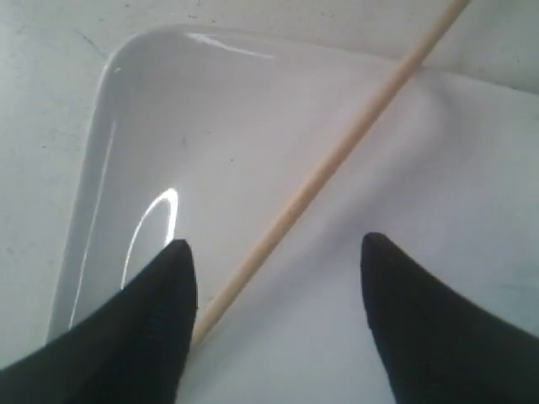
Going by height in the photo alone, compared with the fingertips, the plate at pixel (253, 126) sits higher.
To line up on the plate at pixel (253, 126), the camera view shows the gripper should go up.
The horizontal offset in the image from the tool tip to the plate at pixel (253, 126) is 8 mm to the left.
